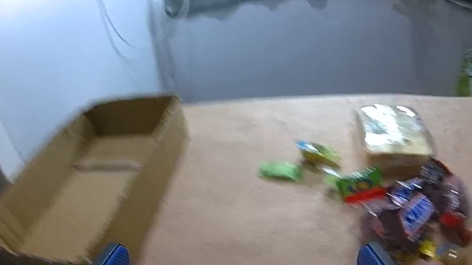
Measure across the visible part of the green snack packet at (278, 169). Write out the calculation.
Physical size ≈ 4.7 cm
Endpoints: (259, 167), (302, 172)
Apparent size = √((302 − 259)² + (172 − 167)²) = 43 px
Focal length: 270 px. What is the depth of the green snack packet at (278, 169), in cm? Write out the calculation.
Distance from the camera = focal length × physical size ÷ apparent size = 270 × 4.7 ÷ 43 = 29.5 cm
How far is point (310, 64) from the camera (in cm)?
79.1
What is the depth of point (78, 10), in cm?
35.2
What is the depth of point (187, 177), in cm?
30.1
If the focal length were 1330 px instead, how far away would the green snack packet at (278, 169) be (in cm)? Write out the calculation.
Distance from the camera = focal length × physical size ÷ apparent size = 1330 × 4.7 ÷ 43 = 145.4 cm
